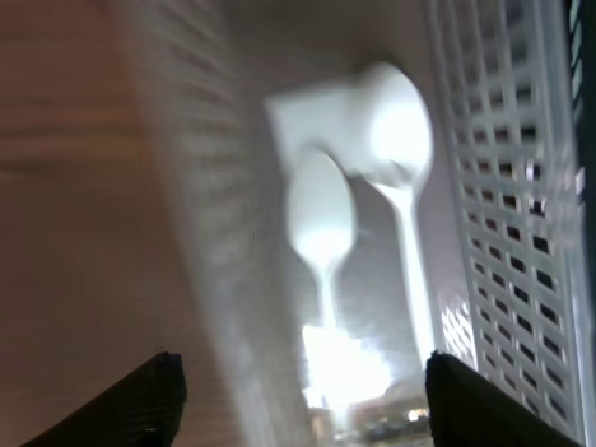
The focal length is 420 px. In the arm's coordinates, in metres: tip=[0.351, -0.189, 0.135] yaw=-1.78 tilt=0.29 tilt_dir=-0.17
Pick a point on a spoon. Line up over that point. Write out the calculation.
Spoon: pixel (320, 214)
Where the gripper would land: (301, 249)
Offset right in the picture: about 0.011 m
Offset up in the picture: about 0.021 m
Picture right, in the arm's axes = (cos(yaw), sin(yaw)) = (cos(-1.78), sin(-1.78)) = (-0.208, -0.978)
Picture up, in the arm's axes = (-sin(yaw), cos(yaw)) = (0.978, -0.208)
Move = offset right * picture right + offset up * picture up = 0.011 * (-0.208, -0.978) + 0.021 * (0.978, -0.208) = (0.018, -0.015) m
Goal = tip + move = (0.351, -0.189) + (0.018, -0.015) = (0.369, -0.204) m
Length of the move = sqrt(0.018^2 + (-0.015)^2) = 0.023 m
Already lined up (within 0.02 m)? 0.023 >= 0.02, so no
